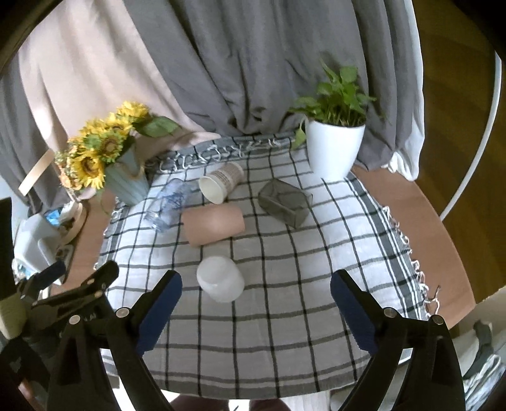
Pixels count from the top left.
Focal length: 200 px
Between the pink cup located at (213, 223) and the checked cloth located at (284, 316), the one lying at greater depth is the pink cup.
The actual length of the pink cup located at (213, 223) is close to 0.111 m.
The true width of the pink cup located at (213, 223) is 0.071 m.
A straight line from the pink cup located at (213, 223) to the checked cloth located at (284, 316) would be 0.198 m long.
